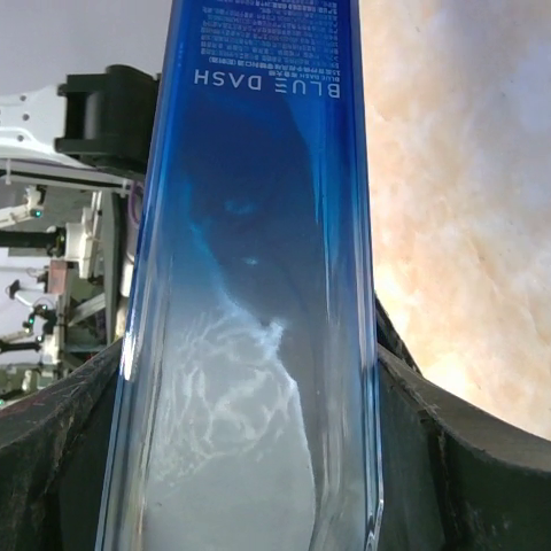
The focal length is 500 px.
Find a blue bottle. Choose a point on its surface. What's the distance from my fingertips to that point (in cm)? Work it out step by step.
Where the fingertips would meet: at (249, 347), depth ≈ 14.9 cm
Blue bottle: at (243, 459), depth ≈ 10.3 cm
Forward = object depth − fingertip depth = 10.3 − 14.9 = -4.6 cm
Right of the fingertips ≈ 0.0 cm
Down from the fingertips ≈ 1.7 cm
Distance = √(forward² + right² + down²) = √((-4.6)² + 0.0² + 1.7²) = 4.9 cm
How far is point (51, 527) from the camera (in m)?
0.080
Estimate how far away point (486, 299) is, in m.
0.211
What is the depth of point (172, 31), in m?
0.146
